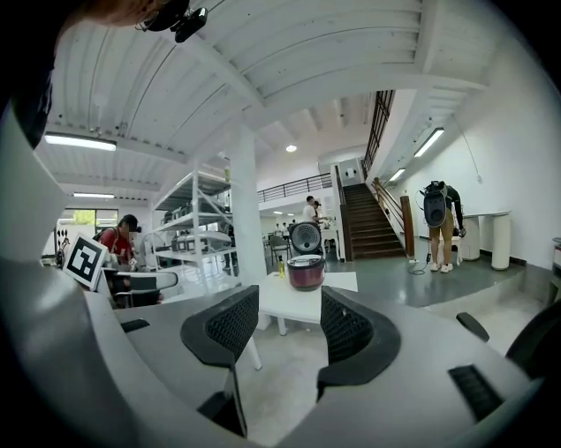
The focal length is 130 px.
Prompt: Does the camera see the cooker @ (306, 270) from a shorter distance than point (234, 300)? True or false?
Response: False.

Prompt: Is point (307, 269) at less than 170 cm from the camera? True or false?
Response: True.

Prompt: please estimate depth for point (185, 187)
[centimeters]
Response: Roughly 141.6 cm from the viewpoint.

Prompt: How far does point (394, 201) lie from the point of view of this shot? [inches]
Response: The depth is 104.8 in.

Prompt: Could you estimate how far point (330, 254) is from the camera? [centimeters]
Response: Maybe 353.4 cm.

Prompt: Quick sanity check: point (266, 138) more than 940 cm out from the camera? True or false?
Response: False.

